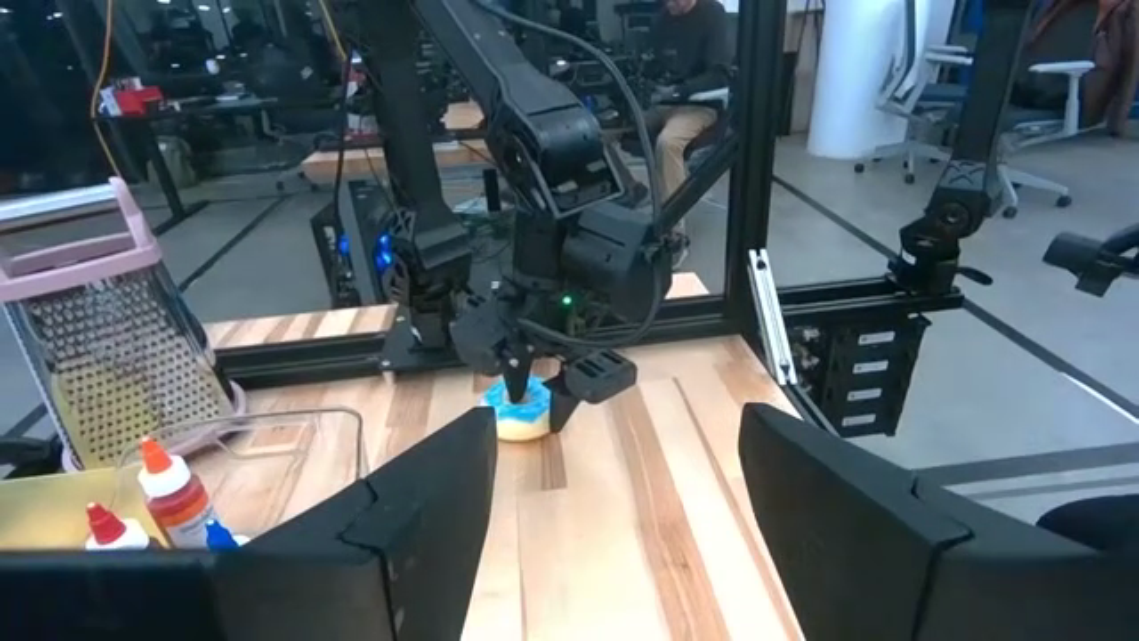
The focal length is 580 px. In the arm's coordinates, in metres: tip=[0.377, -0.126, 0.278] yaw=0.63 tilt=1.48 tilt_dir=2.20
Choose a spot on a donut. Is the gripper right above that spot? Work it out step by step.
Donut: pixel (522, 421)
Spot straight below the gripper: below the picture
Offset right in the picture ≈ -0.074 m
Offset up in the picture ≈ 0.365 m
Picture right, in the arm's axes = (cos(yaw), sin(yaw)) = (cos(0.63), sin(0.63)) = (0.808, 0.589)
Picture up, in the arm's axes = (-sin(yaw), cos(yaw)) = (-0.589, 0.808)
Move = offset right * picture right + offset up * picture up = -0.074 * (0.808, 0.589) + 0.365 * (-0.589, 0.808) = (-0.275, 0.251) m
Goal = tip + move = (0.377, -0.126) + (-0.275, 0.251) = (0.102, 0.125) m
Length of the move = sqrt((-0.275)^2 + 0.251^2) = 0.372 m
Lined up (within 0.02 m)? 0.372 >= 0.02, so no
